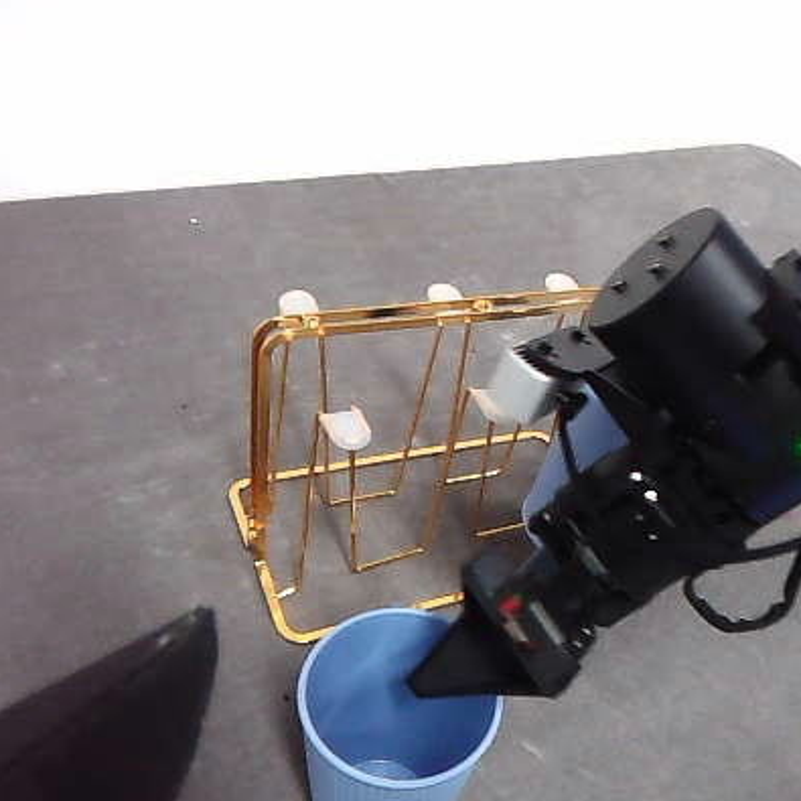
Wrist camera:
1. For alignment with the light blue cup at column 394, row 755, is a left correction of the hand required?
yes
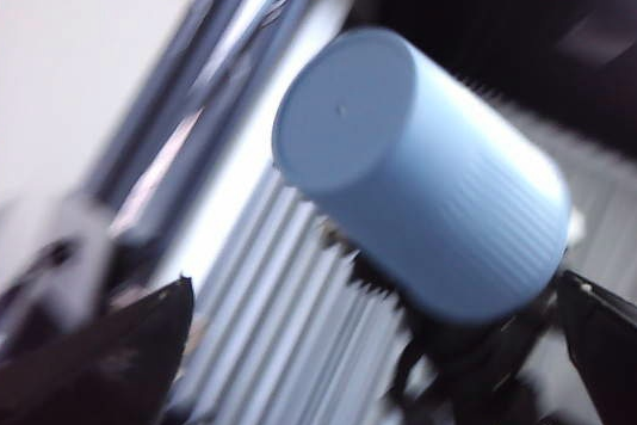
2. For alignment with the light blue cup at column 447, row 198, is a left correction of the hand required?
no
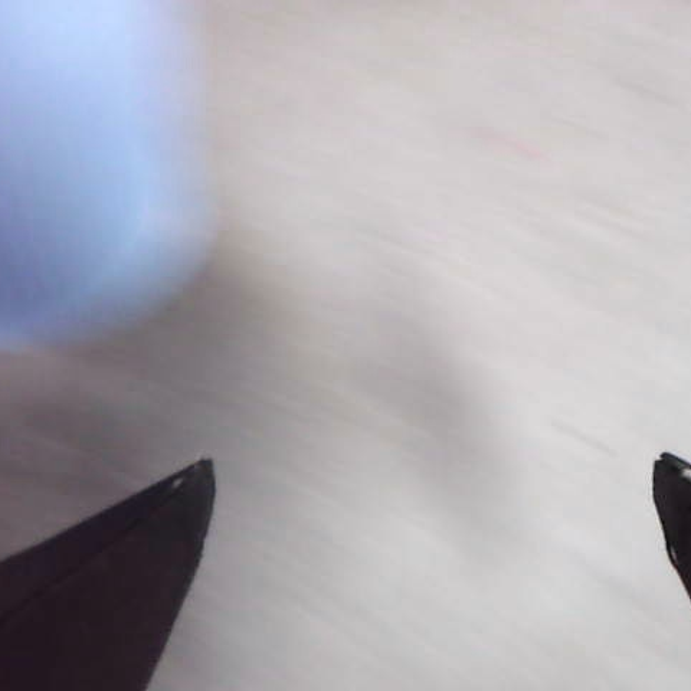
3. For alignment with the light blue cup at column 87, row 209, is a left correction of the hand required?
yes
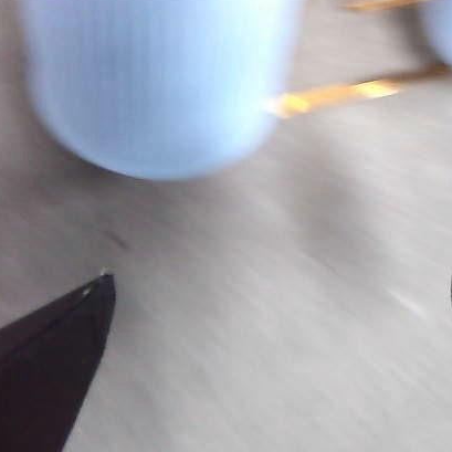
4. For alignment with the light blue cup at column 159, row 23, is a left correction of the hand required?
yes
